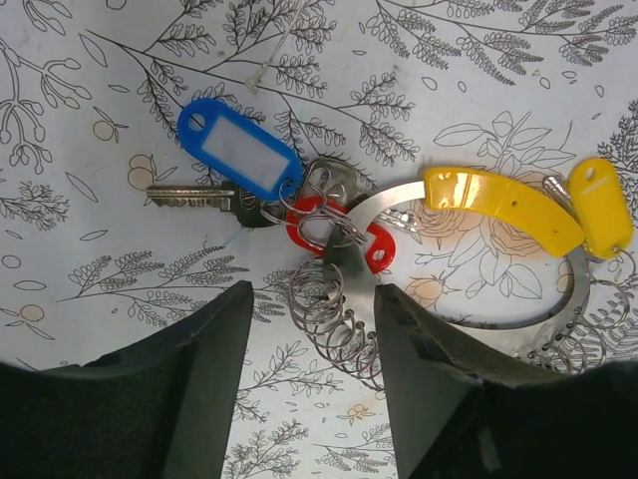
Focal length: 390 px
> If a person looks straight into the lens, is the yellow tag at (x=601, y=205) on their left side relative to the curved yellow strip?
Yes.
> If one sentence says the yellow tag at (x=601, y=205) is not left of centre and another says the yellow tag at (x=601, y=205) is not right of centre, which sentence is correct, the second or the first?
The first.
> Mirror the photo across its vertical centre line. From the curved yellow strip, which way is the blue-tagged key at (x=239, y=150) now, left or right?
Right.
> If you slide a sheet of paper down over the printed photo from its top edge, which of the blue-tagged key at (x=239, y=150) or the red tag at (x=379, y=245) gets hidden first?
The blue-tagged key.
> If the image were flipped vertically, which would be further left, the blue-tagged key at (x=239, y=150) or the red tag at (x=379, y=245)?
The blue-tagged key.
